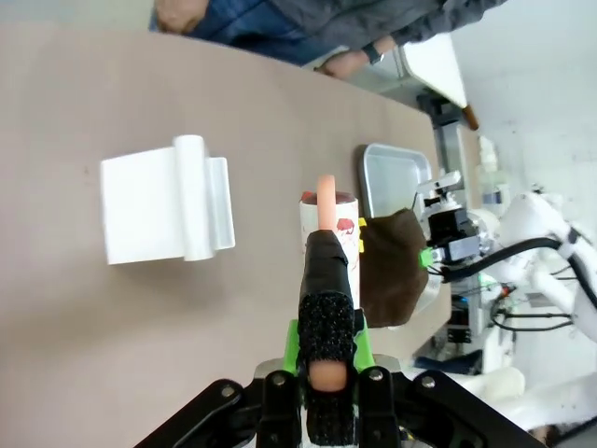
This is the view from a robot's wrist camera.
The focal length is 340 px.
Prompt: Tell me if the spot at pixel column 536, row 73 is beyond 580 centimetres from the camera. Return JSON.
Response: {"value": false}

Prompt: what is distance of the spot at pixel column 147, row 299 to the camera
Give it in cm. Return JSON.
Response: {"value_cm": 32.3}

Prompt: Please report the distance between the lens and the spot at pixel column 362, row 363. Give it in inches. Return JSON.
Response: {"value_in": 4.8}

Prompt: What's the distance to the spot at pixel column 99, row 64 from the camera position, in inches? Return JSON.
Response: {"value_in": 11.3}

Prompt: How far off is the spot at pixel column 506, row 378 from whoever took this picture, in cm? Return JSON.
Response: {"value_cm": 70.5}

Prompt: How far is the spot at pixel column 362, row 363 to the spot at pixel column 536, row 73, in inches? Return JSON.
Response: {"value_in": 142.1}

